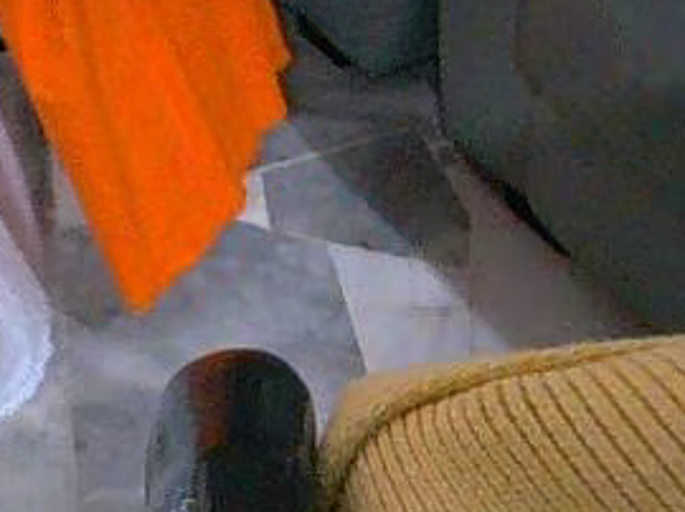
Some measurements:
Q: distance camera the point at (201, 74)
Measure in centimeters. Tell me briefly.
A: It's 97.1cm away.
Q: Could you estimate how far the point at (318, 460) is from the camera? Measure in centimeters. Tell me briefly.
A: It's roughly 8.3cm from the lens.
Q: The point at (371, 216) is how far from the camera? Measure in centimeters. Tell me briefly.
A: About 120.1cm from the camera.
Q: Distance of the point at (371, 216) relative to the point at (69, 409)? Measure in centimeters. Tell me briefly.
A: They're about 41.6cm apart.
